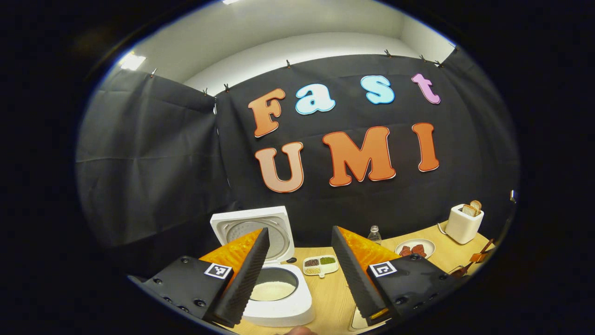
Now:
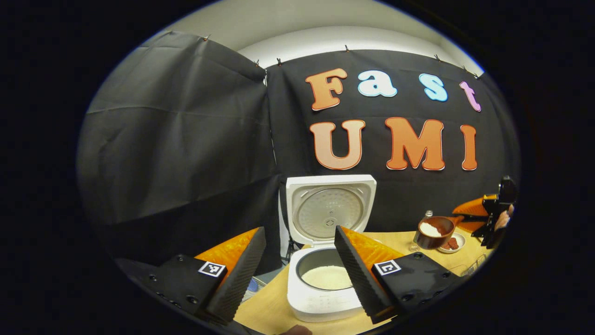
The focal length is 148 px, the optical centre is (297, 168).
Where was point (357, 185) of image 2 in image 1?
[269, 218]
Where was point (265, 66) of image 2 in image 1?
[215, 93]
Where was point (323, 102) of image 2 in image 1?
[264, 128]
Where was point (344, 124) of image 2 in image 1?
[283, 148]
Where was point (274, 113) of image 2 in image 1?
[223, 142]
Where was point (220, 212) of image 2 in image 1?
[185, 240]
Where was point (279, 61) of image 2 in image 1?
[226, 87]
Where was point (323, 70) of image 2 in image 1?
[264, 93]
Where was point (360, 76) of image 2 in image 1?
[297, 94]
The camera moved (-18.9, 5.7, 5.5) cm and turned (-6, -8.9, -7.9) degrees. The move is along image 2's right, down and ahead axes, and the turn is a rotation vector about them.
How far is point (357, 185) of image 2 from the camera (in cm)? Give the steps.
Match in image 1: (269, 218)
Lens distortion: too large to triangulate
Depth by eye ~ 35.2 cm
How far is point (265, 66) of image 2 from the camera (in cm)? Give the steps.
Match in image 1: (215, 93)
Lens distortion: too large to triangulate
Depth by eye ~ 101.5 cm
